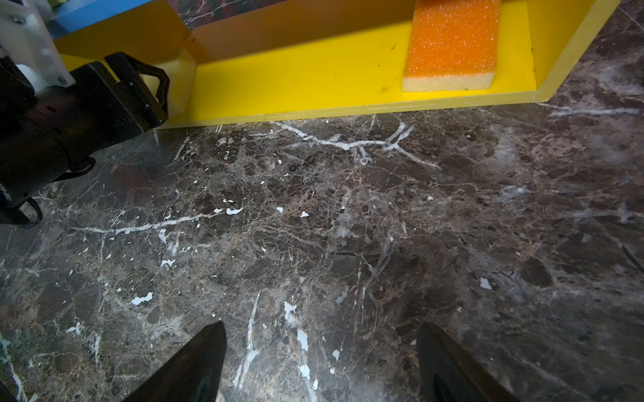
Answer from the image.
Depth estimate for the orange sponge at [453, 45], please. Give it in cm.
19.1 cm.
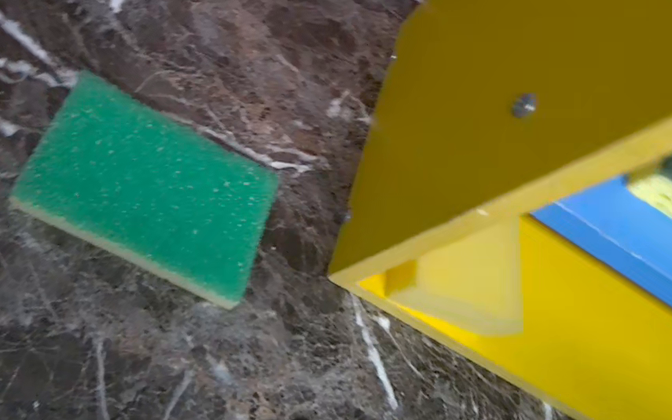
Depth estimate for the bright green sponge at [147, 184], please. Give it in cm.
24.7 cm.
